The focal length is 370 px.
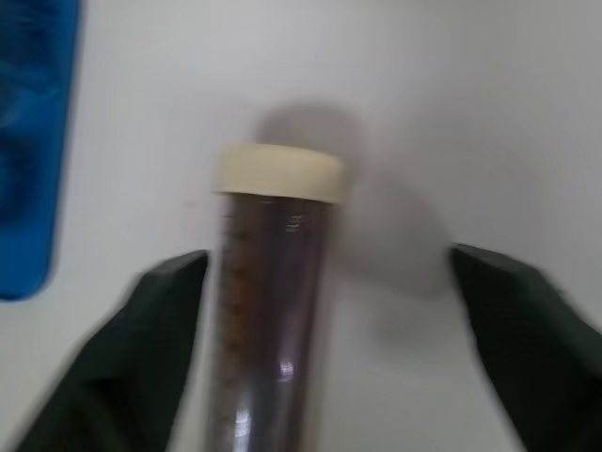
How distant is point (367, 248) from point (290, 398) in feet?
0.15

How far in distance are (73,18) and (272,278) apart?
11.0cm

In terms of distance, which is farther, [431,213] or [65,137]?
[65,137]

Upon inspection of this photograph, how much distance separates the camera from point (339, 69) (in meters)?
0.11

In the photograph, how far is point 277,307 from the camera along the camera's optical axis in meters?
0.10

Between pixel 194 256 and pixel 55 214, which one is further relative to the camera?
pixel 55 214

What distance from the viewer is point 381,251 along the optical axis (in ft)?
0.35

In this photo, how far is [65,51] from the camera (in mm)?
124

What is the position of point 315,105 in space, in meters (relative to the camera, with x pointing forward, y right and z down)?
(0.111, 0.006, -0.035)

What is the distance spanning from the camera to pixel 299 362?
0.10 metres

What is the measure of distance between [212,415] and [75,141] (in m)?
0.11

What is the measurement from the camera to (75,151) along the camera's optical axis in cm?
13.8

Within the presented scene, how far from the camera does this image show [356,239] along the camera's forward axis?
109 mm

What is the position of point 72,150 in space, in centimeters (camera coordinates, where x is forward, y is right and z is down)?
(13.8, -8.3, -2.8)

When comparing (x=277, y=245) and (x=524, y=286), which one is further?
(x=277, y=245)

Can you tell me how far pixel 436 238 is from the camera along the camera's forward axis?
0.342ft

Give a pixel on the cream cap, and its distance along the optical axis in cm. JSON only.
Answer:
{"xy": [281, 170], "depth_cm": 9.0}

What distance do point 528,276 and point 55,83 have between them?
0.15m
